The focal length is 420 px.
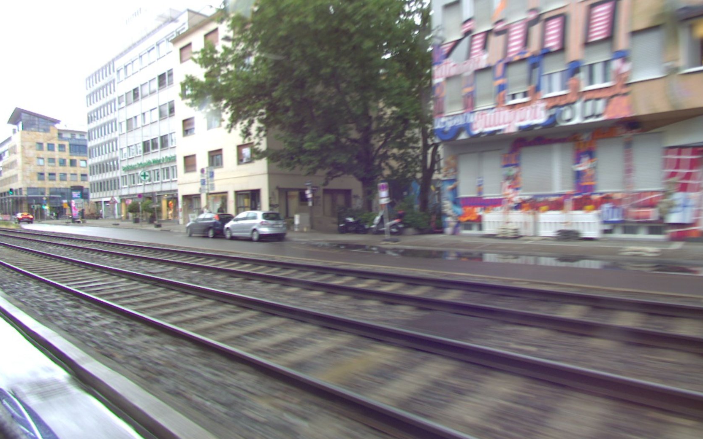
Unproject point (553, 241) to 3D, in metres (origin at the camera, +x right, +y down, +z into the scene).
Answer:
(7.94, 0.85, 16.32)

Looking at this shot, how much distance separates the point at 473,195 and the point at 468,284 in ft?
40.0

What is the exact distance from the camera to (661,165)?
14.6 m

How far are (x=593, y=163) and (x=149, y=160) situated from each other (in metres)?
45.0

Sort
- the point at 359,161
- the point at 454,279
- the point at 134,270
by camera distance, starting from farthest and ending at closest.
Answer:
the point at 359,161 > the point at 134,270 > the point at 454,279

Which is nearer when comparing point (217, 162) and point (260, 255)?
point (260, 255)

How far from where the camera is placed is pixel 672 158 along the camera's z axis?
46.7ft

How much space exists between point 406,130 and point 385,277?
1615 cm

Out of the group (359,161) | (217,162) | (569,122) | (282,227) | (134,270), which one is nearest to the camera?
(134,270)

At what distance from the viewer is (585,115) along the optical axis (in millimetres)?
15070

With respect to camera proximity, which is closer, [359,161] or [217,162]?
[359,161]

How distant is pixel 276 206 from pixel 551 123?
1997 centimetres

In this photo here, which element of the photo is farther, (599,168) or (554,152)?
(554,152)

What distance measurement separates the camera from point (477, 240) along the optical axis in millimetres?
18477

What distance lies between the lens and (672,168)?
562 inches

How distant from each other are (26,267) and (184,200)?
25654 millimetres

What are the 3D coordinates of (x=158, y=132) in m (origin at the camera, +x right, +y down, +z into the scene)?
(-20.62, -9.09, 45.59)

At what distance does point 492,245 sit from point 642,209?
536 centimetres

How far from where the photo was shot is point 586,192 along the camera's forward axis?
1615 centimetres

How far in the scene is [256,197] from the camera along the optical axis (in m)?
32.4

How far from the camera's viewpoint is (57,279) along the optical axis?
11.2m

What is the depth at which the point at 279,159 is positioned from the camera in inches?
942

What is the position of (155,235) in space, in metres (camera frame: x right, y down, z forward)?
(-15.93, 1.21, 34.72)
